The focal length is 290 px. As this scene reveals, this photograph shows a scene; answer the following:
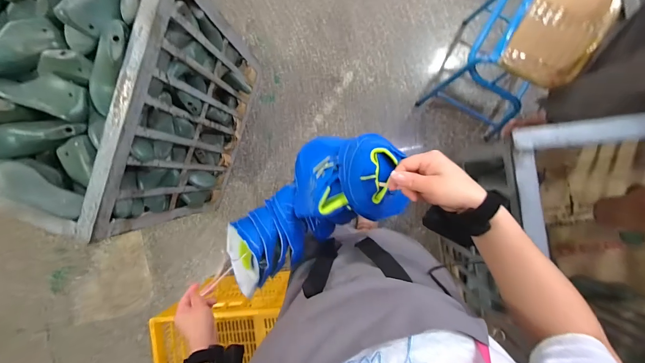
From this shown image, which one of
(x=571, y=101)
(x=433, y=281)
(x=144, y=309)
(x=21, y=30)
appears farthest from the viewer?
(x=144, y=309)

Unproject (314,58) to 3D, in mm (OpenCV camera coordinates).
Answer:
(-36, -567, 1349)

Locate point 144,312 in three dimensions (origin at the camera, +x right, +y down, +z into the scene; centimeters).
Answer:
(-93.0, 68.4, 153.6)

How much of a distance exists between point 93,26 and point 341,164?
0.566 meters

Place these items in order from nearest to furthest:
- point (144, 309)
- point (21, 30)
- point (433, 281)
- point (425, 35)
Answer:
point (433, 281)
point (21, 30)
point (425, 35)
point (144, 309)

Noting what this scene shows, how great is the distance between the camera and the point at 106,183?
1.977 feet

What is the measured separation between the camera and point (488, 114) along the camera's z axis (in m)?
1.281

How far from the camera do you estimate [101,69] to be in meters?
0.602

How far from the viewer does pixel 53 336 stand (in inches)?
63.84

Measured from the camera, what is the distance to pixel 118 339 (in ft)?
5.136

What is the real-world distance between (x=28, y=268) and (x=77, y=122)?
1.555 metres

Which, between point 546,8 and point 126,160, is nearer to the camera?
point 126,160

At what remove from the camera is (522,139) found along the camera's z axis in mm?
534

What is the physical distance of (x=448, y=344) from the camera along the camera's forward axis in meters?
0.232

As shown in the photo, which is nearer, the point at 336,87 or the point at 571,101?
the point at 571,101

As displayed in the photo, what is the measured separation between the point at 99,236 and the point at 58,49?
1.303 feet

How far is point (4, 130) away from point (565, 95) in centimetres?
130.6

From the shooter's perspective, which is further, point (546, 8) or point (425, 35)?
point (425, 35)

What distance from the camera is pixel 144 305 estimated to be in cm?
152.0

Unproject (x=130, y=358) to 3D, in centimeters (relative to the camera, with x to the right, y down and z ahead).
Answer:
(-104.6, 96.8, 159.8)

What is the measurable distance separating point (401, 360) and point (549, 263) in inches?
9.28

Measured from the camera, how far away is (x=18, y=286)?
1.585m

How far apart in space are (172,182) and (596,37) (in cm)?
120.9
